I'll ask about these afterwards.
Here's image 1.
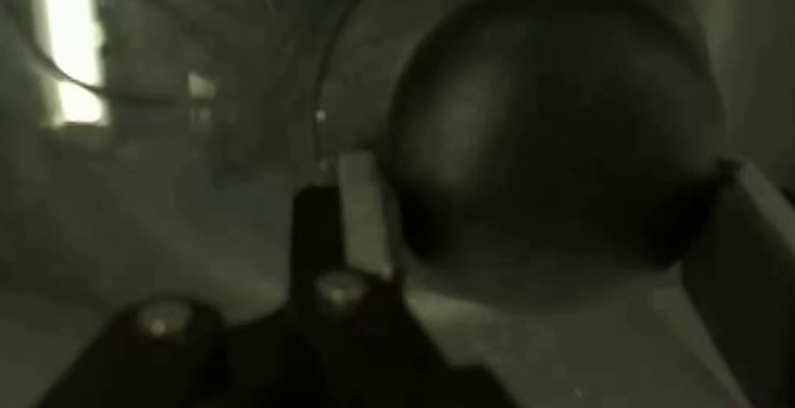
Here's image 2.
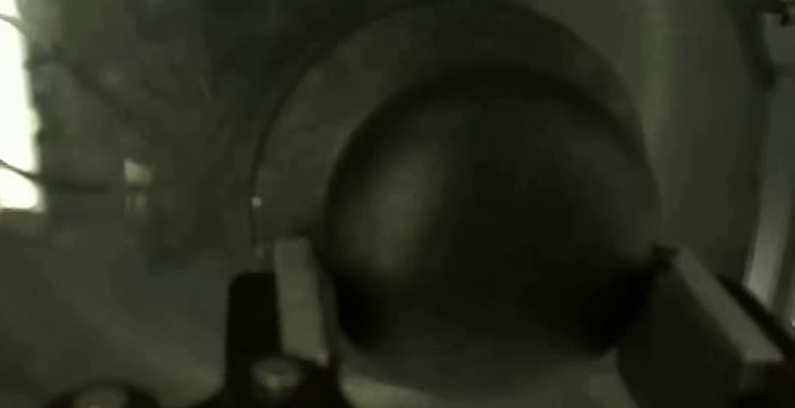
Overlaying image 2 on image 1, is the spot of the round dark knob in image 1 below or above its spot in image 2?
above
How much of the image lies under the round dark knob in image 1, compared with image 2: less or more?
more
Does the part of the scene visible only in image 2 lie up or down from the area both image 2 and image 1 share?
up
